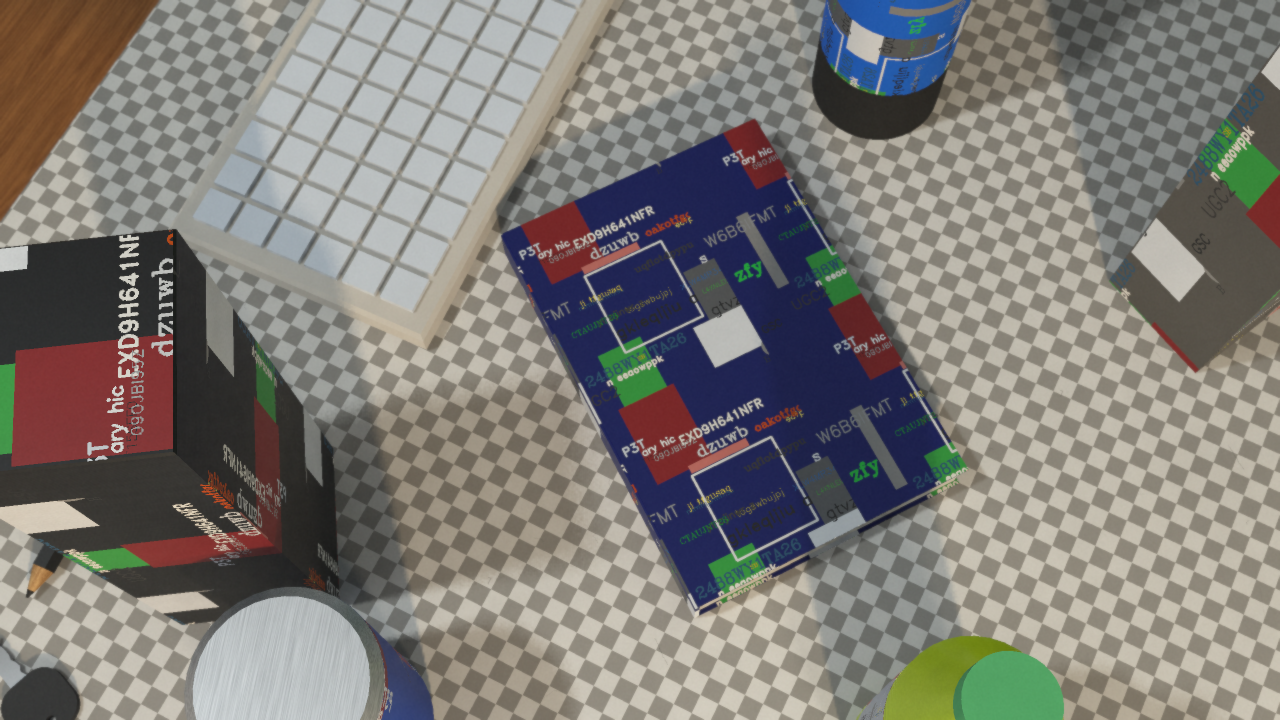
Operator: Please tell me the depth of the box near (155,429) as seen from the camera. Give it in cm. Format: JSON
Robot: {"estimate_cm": 40.5}
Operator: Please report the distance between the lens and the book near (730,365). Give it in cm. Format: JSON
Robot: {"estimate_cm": 62.2}
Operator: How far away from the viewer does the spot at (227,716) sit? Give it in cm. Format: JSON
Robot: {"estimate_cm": 47.5}
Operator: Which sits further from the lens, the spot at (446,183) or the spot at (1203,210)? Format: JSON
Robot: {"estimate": "spot at (446,183)"}
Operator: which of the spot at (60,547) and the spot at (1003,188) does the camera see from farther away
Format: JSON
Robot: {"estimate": "spot at (1003,188)"}
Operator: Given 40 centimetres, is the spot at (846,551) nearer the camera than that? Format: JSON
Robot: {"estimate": false}
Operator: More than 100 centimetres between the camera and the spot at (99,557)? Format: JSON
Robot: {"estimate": false}
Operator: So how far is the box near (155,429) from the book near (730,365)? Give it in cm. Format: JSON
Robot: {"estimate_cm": 27.8}
